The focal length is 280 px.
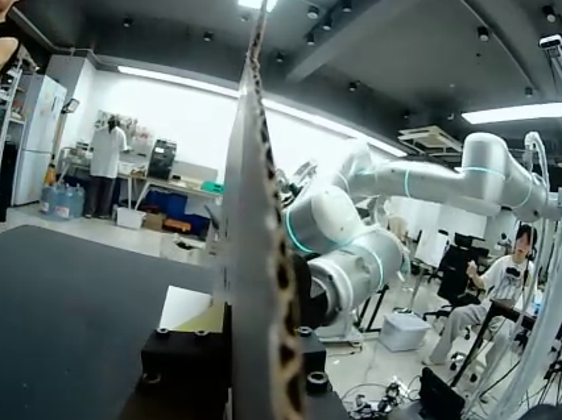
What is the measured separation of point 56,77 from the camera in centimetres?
315.0

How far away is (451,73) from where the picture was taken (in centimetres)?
315.6

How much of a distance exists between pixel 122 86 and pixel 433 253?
550.3 cm

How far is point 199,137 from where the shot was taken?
4626 mm

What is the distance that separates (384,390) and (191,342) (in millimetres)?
1858

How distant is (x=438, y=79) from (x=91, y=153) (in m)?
5.620

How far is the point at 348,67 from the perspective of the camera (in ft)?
13.346

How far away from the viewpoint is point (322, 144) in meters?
5.330

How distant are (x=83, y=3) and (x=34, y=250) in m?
4.604

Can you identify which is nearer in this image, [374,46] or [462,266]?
[462,266]

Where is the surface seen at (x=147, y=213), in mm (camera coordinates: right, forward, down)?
(-2006, 3854, 66)

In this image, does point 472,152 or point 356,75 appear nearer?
point 472,152

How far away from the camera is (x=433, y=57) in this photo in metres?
2.983

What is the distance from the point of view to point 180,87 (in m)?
4.441

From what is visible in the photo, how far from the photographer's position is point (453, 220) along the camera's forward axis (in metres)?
5.430

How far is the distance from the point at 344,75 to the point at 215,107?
238.6 cm

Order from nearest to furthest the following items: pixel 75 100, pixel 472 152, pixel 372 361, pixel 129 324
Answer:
pixel 129 324 → pixel 472 152 → pixel 372 361 → pixel 75 100

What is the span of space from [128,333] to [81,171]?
14.607 ft

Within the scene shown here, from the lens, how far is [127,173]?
3878 millimetres

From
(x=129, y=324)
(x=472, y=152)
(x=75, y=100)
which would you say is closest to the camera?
(x=129, y=324)

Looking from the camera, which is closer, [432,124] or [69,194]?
[69,194]

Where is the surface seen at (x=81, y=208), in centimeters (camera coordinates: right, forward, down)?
(-270.1, 309.2, -0.5)

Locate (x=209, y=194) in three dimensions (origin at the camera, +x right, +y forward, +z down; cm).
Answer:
(-116.4, 441.8, -25.9)
